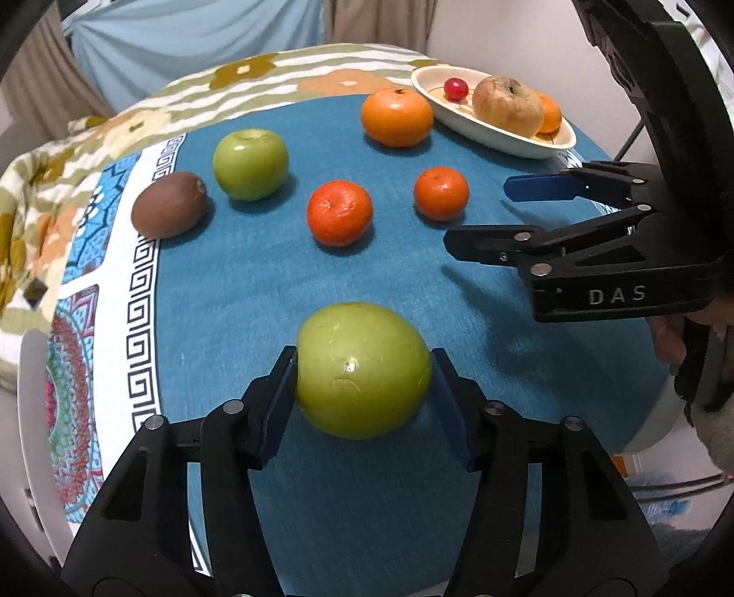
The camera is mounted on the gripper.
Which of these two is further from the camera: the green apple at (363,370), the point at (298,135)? the point at (298,135)
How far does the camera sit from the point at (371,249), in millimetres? 168 mm
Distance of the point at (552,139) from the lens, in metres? 0.250 m
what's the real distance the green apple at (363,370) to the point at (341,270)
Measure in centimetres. 8.5 cm
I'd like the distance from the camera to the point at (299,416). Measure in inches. 4.7 in
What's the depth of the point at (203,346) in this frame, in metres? 0.133 m
